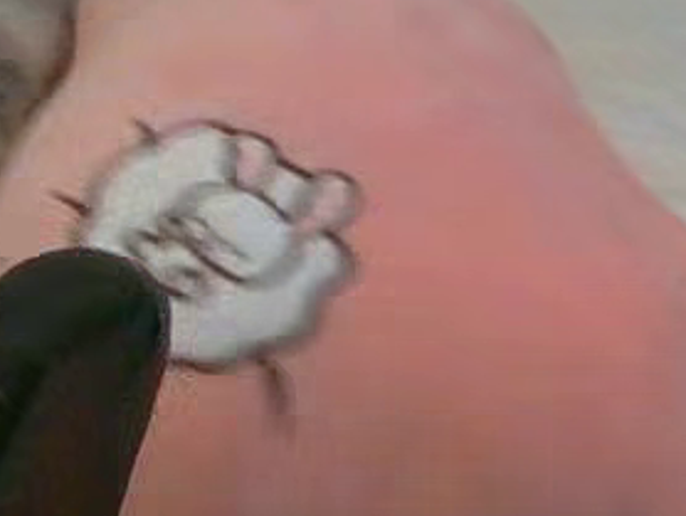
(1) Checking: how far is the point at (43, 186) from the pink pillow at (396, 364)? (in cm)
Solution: 11 cm.
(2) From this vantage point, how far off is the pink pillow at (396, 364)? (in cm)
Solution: 24 cm.
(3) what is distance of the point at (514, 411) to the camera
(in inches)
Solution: 10 in.
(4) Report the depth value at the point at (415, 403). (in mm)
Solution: 239 mm.
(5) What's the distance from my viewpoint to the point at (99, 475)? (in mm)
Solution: 86 mm.
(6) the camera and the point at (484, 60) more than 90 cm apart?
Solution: No.
